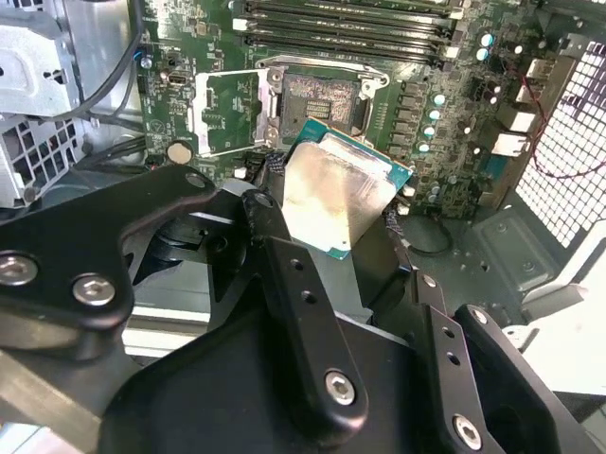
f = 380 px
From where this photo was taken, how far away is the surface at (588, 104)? 23.1 centimetres
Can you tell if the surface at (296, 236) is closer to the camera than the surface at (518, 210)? Yes
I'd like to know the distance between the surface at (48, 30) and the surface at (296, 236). 18.6 centimetres
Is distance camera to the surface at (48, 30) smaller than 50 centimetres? Yes
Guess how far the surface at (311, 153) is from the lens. 13.4 centimetres
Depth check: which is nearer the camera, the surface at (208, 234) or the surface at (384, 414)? The surface at (384, 414)
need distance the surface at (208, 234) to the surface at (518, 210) 27.1 centimetres
